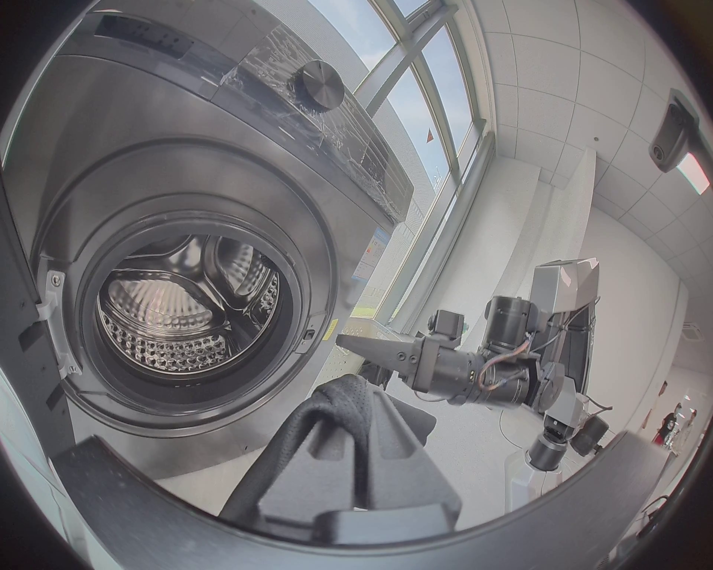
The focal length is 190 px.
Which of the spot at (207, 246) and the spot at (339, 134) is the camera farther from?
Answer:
That's the spot at (207, 246).
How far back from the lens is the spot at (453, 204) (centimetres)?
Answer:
The spot at (453, 204) sits about 188.0cm away.
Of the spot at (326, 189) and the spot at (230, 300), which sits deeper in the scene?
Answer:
The spot at (230, 300) lies farther out.
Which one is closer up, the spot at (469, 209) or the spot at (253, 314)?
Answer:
The spot at (253, 314) is closer.
